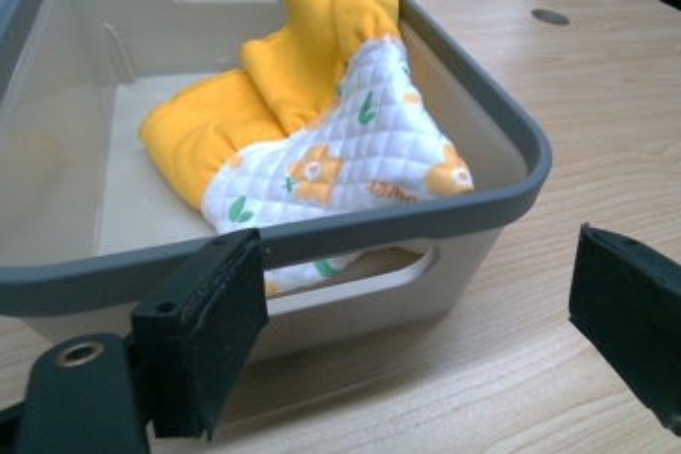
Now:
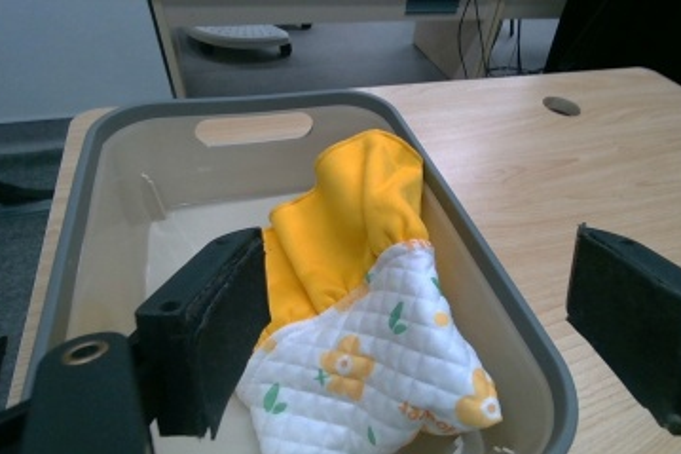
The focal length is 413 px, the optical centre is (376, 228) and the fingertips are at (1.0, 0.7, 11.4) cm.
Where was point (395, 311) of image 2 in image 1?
[365, 104]
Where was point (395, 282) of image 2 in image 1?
[365, 78]
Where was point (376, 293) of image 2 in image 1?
[347, 100]
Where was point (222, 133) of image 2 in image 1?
out of view
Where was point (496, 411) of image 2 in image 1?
[467, 179]
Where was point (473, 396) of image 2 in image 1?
[443, 164]
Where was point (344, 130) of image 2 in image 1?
out of view
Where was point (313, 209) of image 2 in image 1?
[285, 45]
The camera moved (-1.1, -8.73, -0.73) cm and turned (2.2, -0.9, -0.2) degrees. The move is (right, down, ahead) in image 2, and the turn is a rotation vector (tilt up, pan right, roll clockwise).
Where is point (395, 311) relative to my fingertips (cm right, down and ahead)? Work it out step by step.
Match in image 1: (365, 104)
Lens distortion: small
With the camera's turn undone = (365, 104) rotated by (-2.2, 0.9, 0.2) degrees = (372, 121)
Disparity in y = 121 − 311 = -190 px
Pixels from centre = 121 − 228 = -107 px
Depth = (focal length × move down − pixels from centre × move ahead) ÷ disparity = (413 × (-8.73) − (-107) × (-0.73)) ÷ (-190) = (-3605.49 − 78.11) ÷ (-190) = -3683.6 ÷ (-190) = 19.4 cm
Right of the camera = (x − centre x) × depth ÷ focal length = (395 − 376) × 19.4 ÷ 413 = 0.9 cm
Down from the camera = (y − centre y) × depth ÷ focal length = (311 − 228) × 19.4 ÷ 413 = 3.9 cm
From the fingertips = (right, down, depth) − fingertips = (0.9, 3.9, 19.4) − (1.0, 0.7, 11.4) = (-0.1, 3.2, 8.0) cm
Would the fingertips close on that exact spot? no
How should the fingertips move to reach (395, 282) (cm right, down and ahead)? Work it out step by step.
Match in image 1: (365, 78)
Lens distortion: small
With the camera's turn undone = (365, 78) rotated by (-2.2, 0.9, 0.2) degrees = (372, 96)
Disparity in y = 96 − 282 = -186 px
Pixels from centre = 96 − 228 = -132 px
Depth = (focal length × move down − pixels from centre × move ahead) ÷ disparity = (413 × (-8.73) − (-132) × (-0.73)) ÷ (-186) = (-3605.49 − 96.36) ÷ (-186) = -3701.85 ÷ (-186) = 19.9 cm
Right of the camera = (x − centre x) × depth ÷ focal length = (395 − 376) × 19.9 ÷ 413 = 0.9 cm
Down from the camera = (y − centre y) × depth ÷ focal length = (282 − 228) × 19.9 ÷ 413 = 2.6 cm
From the fingertips = (right, down, depth) − fingertips = (0.9, 2.6, 19.9) − (1.0, 0.7, 11.4) = (-0.1, 1.9, 8.5) cm
Would the fingertips close on that exact spot? no
